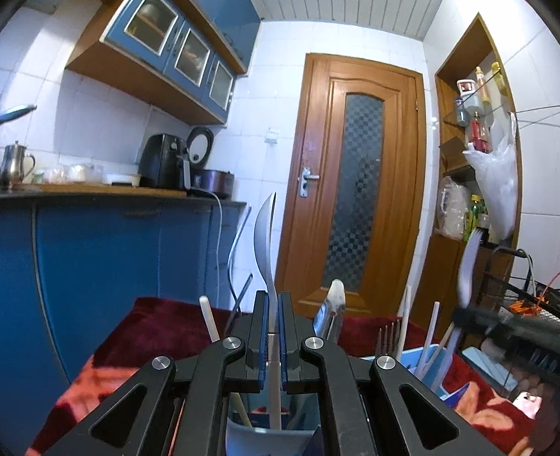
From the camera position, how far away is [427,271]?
43.11 inches

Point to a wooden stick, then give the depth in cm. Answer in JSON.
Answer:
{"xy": [208, 318], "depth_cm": 10.9}

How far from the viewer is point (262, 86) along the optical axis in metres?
1.39

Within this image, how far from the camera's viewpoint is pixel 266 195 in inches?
56.84

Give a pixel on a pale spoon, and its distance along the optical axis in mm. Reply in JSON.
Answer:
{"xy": [265, 239], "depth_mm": 125}

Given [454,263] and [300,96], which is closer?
[454,263]

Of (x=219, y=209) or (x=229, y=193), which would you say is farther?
(x=229, y=193)

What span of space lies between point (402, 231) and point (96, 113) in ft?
5.93

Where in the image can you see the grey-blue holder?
[269, 443]

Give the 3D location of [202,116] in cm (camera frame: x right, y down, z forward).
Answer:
(-48.8, -71.4, 128.0)

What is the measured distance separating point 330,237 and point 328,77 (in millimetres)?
1078

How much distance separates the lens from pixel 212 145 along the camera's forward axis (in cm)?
145.3

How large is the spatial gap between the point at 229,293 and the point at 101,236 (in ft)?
3.69

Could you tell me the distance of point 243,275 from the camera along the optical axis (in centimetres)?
150.9

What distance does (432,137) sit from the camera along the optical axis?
47.03 inches

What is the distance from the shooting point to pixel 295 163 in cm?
137.4

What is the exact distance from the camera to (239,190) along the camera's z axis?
147.3cm

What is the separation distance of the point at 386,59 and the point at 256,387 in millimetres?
1894

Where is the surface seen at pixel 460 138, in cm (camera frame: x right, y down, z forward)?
(88.3, -44.8, 80.3)

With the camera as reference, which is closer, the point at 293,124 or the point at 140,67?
the point at 140,67
